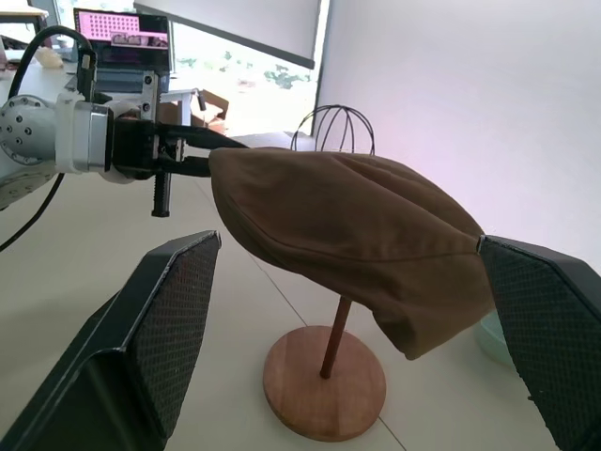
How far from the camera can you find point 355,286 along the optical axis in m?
0.219

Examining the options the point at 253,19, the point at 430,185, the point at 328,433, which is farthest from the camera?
the point at 253,19

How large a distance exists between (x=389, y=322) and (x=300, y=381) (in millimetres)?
233

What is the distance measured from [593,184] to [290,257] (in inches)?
23.72

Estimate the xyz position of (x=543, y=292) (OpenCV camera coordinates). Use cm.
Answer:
(5.1, 1.4, 7.6)

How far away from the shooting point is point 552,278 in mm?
73

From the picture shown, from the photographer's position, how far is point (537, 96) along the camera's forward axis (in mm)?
620

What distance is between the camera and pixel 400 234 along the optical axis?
0.225m

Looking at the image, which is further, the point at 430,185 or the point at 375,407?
the point at 375,407

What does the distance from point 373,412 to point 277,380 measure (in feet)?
0.348

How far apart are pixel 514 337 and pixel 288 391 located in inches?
13.74

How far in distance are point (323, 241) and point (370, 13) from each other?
32.46 inches

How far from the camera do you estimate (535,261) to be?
0.078m

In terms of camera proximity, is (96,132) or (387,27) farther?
(387,27)

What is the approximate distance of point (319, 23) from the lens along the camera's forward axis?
38.57 inches

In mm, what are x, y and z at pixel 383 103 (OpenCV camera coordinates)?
(214, -293, 896)

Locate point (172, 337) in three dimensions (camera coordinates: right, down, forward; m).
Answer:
(-0.024, 0.022, 0.072)

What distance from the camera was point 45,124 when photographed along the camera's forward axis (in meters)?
0.283

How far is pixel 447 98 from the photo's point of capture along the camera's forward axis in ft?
2.488

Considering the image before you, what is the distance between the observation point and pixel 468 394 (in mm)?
424

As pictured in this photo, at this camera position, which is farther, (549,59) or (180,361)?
(549,59)

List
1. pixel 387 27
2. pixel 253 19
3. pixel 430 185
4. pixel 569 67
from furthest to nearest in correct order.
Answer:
pixel 253 19 > pixel 387 27 > pixel 569 67 > pixel 430 185

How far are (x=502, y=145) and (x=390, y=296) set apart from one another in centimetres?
61.0
